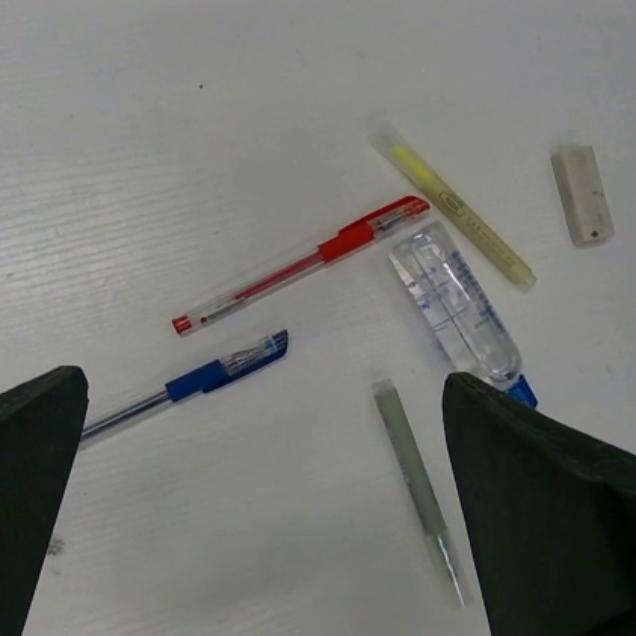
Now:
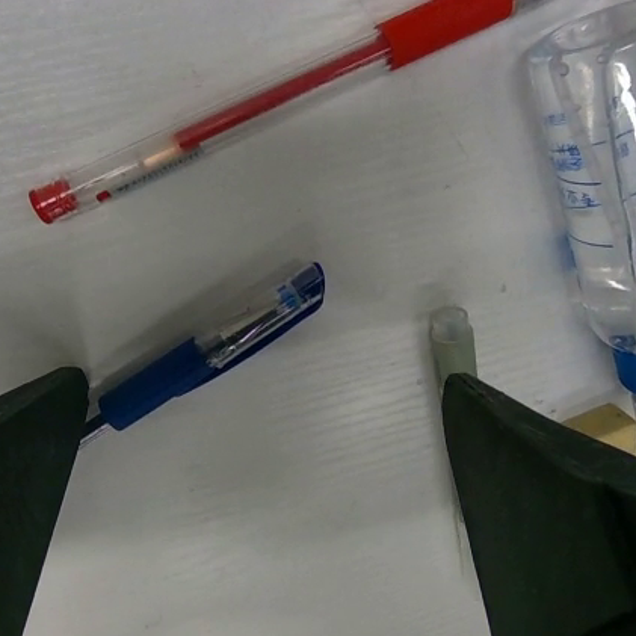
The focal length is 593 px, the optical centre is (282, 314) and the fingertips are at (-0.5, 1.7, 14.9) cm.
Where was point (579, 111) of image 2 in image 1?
[421, 274]
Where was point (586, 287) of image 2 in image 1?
[455, 362]
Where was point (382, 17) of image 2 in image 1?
[319, 243]
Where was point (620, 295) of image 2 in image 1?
[469, 358]
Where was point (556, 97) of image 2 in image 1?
[407, 269]
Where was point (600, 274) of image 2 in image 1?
[457, 351]
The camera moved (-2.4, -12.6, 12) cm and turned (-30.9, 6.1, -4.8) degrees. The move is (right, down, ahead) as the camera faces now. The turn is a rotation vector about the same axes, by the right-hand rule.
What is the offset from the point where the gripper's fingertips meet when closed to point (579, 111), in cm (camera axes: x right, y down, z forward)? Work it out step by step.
In image 1: (421, 274)
Lens distortion: small
Without the rotation = (421, 274) rotated by (30.9, -6.1, 4.8) degrees = (394, -79)
Disparity in y = -79 - 111 = -190 px
Pixels from centre = -79 - 314 = -393 px
Depth = (focal length · move down - pixels from centre · move ahead) / disparity = (593 · (-12.6) - (-393) · 12) / (-190) = (-7471.8 - (-4716)) / (-190) = -2755.8 / (-190) = 14.5 cm
Right of the camera = (x - centre x) · depth / focal length = (579 - 282) · 14.5 / 593 = 7.3 cm
Down from the camera = (y - centre y) · depth / focal length = (111 - 314) · 14.5 / 593 = -5.0 cm
From the fingertips = (right, down, depth) - fingertips = (7.3, -5.0, 14.5) - (-0.5, 1.7, 14.9) = (7.8, -6.7, -0.4) cm
Between the fingers? no
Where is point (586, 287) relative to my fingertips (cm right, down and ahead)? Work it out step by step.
In image 1: (455, 362)
Lens distortion: small
Without the rotation = (455, 362) rotated by (30.9, -6.1, 4.8) degrees = (410, 38)
Disparity in y = 38 - 287 = -249 px
Pixels from centre = 38 - 314 = -276 px
Depth = (focal length · move down - pixels from centre · move ahead) / disparity = (593 · (-12.6) - (-276) · 12) / (-249) = (-7471.8 - (-3312)) / (-249) = -4159.8 / (-249) = 16.7 cm
Right of the camera = (x - centre x) · depth / focal length = (586 - 282) · 16.7 / 593 = 8.6 cm
Down from the camera = (y - centre y) · depth / focal length = (287 - 314) · 16.7 / 593 = -0.8 cm
From the fingertips = (right, down, depth) - fingertips = (8.6, -0.8, 16.7) - (-0.5, 1.7, 14.9) = (9.1, -2.5, 1.8) cm
Between the fingers? no
